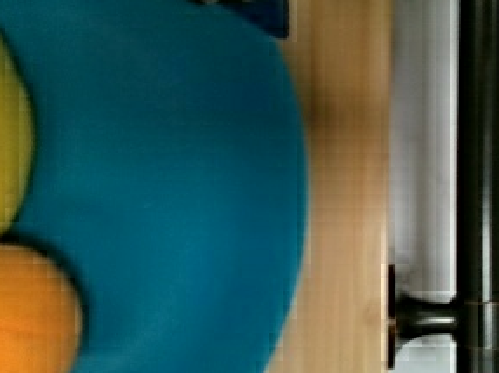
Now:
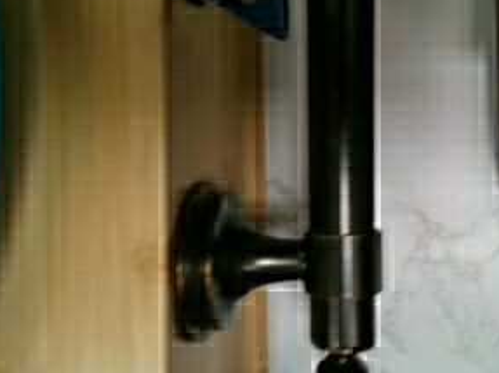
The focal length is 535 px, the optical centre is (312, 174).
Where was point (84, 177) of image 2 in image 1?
[332, 260]
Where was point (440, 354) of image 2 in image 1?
out of view
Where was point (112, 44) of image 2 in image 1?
[354, 173]
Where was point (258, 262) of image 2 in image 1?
[425, 319]
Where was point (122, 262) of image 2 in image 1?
[356, 318]
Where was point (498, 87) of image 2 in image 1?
out of view
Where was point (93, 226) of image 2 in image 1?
[337, 292]
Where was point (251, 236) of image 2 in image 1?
[414, 300]
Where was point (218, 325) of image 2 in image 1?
[392, 364]
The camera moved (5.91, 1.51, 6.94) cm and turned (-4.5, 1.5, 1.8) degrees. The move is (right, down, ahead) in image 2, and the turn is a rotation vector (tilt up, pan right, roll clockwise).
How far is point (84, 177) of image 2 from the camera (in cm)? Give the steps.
In image 1: (332, 260)
Lens distortion: small
With the camera's turn undone = (332, 260) rotated by (4.5, -1.5, -1.8) degrees = (320, 217)
Disparity in x = 320 − 84 = 236 px
Pixels from centre = 320 − 312 = 8 px
Depth = (focal length × move right − pixels from centre × move ahead) ÷ disparity = (535 × 5.91 − 8 × 6.94) ÷ 236 = (3161.85 − 55.52) ÷ 236 = 3106.33 ÷ 236 = 13.2 cm
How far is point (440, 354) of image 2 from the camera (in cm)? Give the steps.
In image 1: out of view, so can't triangulate
Depth ≈ 25.3 cm
